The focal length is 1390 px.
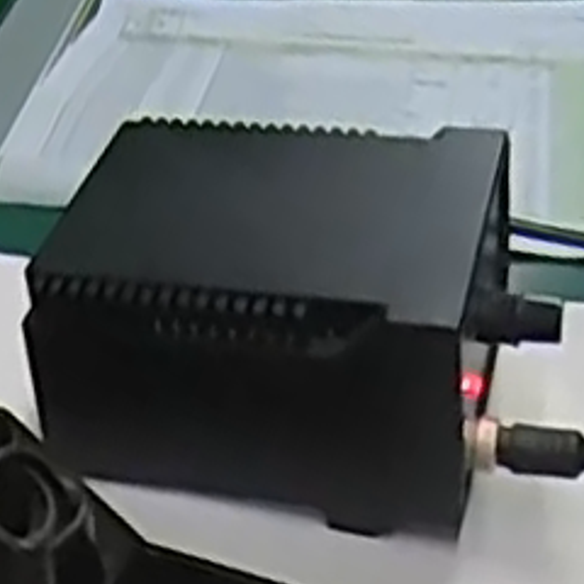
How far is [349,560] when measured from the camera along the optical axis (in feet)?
1.500

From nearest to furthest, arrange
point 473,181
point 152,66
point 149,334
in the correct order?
point 149,334, point 473,181, point 152,66

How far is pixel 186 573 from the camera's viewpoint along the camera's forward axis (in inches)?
16.40

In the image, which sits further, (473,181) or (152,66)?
(152,66)

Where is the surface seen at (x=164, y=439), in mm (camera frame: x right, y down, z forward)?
(-42, 48, 451)

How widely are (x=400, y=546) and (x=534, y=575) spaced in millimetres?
42

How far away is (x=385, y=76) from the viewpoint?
0.688 m

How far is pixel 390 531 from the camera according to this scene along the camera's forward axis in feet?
1.479

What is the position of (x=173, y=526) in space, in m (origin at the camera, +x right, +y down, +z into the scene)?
(-0.040, 0.078, 0.466)

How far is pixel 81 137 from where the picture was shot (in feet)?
2.013

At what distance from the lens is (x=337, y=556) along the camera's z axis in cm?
45.8

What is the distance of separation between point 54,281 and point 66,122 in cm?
21.9

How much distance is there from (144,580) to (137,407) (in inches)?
2.22

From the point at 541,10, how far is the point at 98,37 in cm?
22.8

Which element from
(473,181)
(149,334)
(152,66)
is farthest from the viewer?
(152,66)

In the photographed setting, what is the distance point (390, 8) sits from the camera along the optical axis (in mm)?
729

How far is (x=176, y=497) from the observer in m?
0.463

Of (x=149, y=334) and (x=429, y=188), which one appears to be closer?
(x=149, y=334)

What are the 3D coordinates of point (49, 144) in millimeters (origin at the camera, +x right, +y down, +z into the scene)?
(-110, -67, 624)

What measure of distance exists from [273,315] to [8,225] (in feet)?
0.706

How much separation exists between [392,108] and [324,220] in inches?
7.99

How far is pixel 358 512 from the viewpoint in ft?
1.469
